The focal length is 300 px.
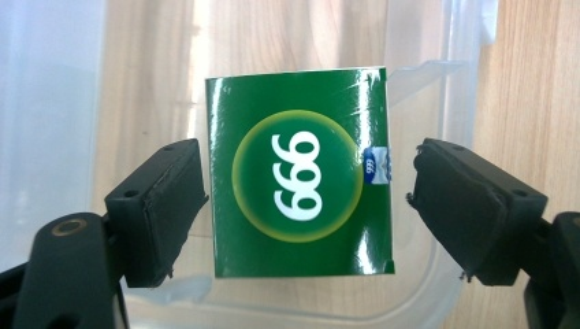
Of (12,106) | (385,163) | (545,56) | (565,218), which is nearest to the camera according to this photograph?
(565,218)

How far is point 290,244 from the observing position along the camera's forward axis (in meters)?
0.13

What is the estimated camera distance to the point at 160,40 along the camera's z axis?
21.2 centimetres

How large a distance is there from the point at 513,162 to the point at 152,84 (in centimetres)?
25.5

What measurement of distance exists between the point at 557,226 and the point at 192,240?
0.20 metres

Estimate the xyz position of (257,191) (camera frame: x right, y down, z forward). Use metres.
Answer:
(-0.014, 0.012, 0.131)

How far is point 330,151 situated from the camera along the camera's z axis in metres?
0.13

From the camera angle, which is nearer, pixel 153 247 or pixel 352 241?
pixel 153 247

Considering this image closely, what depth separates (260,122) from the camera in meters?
0.13

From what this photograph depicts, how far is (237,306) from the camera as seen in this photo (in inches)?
8.12

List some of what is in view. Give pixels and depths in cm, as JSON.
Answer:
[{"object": "carton", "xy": [301, 185], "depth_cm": 12.9}]

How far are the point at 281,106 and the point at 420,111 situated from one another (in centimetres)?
11.6

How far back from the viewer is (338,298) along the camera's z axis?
0.663 feet

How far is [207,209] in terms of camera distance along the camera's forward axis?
0.21m

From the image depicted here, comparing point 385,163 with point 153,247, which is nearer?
point 153,247

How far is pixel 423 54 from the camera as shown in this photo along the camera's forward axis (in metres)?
0.20

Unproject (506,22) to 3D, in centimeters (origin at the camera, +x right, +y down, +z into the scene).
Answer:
(14.5, -9.5, 19.7)
